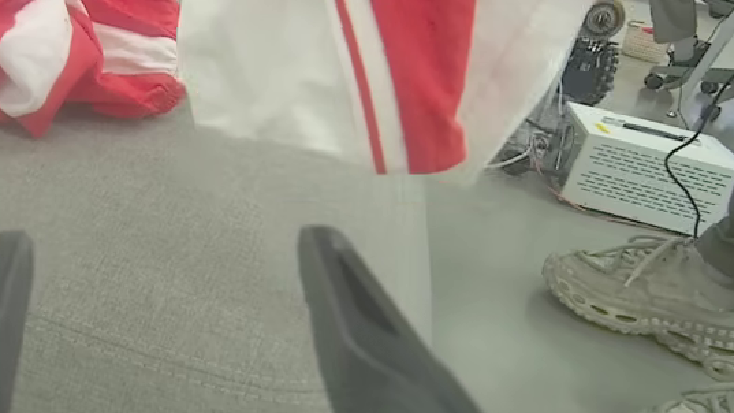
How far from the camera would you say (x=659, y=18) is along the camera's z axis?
251.9cm

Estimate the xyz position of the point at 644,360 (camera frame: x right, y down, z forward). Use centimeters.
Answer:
(37.8, 21.6, 106.1)

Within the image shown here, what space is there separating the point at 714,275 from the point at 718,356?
0.378 feet

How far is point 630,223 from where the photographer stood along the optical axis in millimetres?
1488

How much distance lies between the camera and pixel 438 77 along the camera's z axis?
0.834 feet

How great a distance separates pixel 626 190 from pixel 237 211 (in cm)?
122.9

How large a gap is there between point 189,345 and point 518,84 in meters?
0.178

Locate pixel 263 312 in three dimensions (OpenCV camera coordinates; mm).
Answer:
(-48, 51, 319)

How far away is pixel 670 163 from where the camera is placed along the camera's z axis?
1432mm

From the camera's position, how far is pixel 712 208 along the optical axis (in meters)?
1.449

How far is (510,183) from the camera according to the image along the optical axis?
1.556 metres

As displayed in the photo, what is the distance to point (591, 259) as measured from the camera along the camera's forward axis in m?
1.146

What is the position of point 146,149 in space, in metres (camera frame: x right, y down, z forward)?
(-0.133, -0.035, 0.396)

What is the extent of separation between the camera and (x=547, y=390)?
0.928m

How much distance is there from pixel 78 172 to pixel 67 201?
0.093ft

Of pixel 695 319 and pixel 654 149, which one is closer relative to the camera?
pixel 695 319

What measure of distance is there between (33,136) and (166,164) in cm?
8.2

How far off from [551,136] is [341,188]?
4.206ft

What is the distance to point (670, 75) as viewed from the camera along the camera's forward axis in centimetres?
266.2
